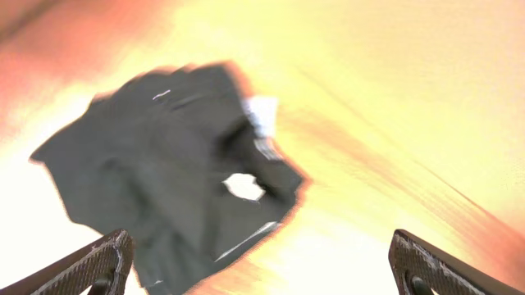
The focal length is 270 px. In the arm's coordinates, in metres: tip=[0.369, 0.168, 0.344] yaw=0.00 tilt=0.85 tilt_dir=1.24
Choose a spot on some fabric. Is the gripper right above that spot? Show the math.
Fabric: pixel (161, 126)
Going straight down, the gripper lands at: (200, 240)
Error right in the image ≈ -0.045 m
Error up in the image ≈ 0.103 m
Image right, in the arm's axes = (cos(yaw), sin(yaw)) = (cos(0.00), sin(0.00)) = (1.000, 0.000)
Image up, in the arm's axes = (-sin(yaw), cos(yaw)) = (0.000, 1.000)
Move = error right · image right + error up · image up = -0.045 · (1.000, 0.000) + 0.103 · (0.000, 1.000) = (-0.045, 0.103) m
Goal = tip + move = (0.369, 0.168) + (-0.045, 0.103) = (0.324, 0.271) m
Length of the move = √((-0.045)² + 0.103²) = 0.112 m
Lined up (within 0.02 m)? 0.112 ≥ 0.02, so no
